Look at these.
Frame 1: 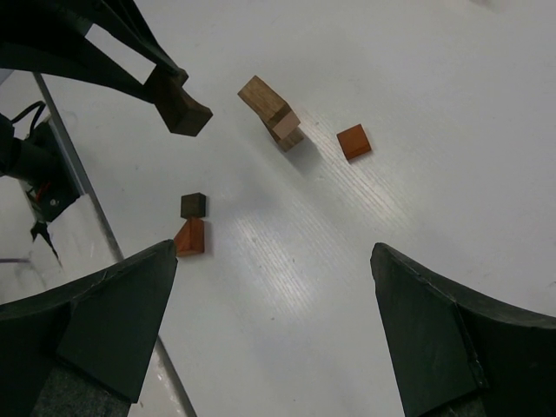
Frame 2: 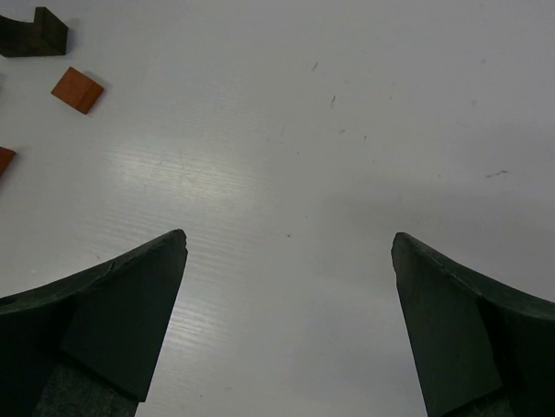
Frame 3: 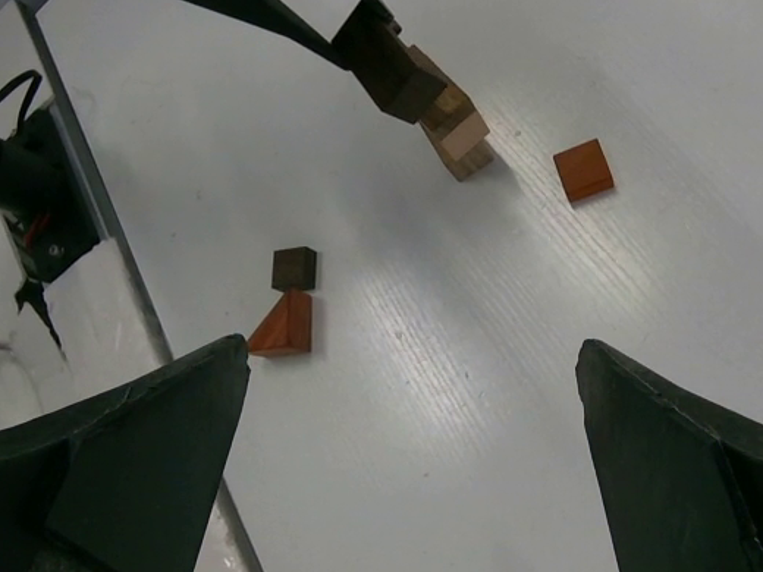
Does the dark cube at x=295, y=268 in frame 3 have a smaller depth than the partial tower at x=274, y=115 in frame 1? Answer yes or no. no
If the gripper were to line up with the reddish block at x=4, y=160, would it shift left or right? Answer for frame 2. left
